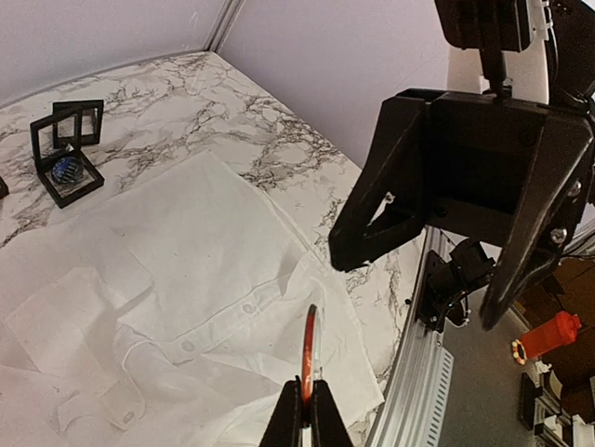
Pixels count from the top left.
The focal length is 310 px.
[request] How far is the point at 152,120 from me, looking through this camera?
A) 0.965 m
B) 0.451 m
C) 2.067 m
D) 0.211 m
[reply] B
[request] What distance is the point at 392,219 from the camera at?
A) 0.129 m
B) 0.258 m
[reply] A
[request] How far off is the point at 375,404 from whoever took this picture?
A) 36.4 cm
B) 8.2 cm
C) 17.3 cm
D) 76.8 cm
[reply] A
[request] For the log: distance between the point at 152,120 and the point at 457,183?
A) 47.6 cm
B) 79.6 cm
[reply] A
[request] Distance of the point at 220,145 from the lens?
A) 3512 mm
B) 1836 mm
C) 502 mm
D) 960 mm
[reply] C
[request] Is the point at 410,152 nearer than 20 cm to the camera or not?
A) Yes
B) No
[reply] A
